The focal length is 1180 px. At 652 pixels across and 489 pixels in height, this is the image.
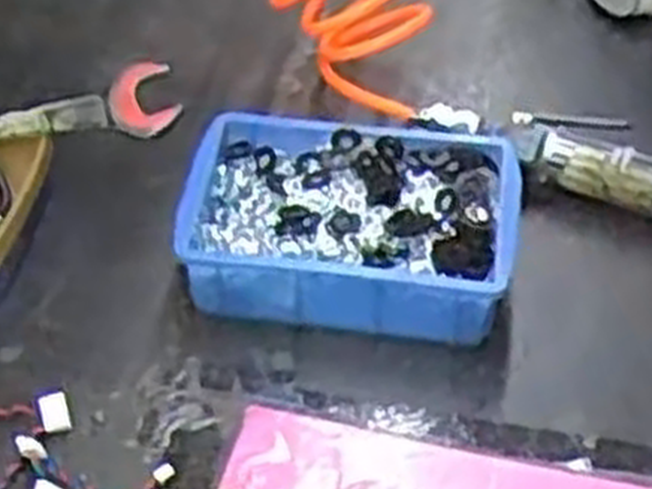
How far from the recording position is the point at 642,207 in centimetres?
77.4

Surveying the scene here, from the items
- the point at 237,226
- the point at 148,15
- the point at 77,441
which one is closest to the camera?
the point at 77,441

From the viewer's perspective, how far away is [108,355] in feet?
2.29

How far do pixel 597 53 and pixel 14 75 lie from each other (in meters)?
0.43

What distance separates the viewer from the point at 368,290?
27.32 inches

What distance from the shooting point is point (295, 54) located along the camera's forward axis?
893mm

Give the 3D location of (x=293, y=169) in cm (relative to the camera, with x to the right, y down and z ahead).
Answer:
(-2.1, -4.8, 75.7)

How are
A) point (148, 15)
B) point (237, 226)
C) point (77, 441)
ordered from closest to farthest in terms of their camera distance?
point (77, 441), point (237, 226), point (148, 15)

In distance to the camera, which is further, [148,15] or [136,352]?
[148,15]

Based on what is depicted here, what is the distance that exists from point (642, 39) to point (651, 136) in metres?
0.11

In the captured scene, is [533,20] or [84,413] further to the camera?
[533,20]

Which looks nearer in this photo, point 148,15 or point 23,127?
point 23,127

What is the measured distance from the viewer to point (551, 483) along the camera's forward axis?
2.149ft

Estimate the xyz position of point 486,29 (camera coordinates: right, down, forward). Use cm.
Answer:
(12.4, -16.6, 92.1)

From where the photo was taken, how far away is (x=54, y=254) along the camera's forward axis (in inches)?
28.87

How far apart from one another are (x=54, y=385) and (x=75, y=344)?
0.108 ft

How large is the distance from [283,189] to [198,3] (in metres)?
0.21

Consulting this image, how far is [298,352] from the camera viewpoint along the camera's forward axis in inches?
28.17

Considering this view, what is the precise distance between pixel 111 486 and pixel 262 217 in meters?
0.20

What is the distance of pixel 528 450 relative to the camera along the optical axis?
2.202 feet

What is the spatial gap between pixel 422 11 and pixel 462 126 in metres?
0.11

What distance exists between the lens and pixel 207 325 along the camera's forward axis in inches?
28.17

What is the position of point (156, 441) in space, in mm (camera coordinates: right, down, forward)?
(-95, 111, 659)
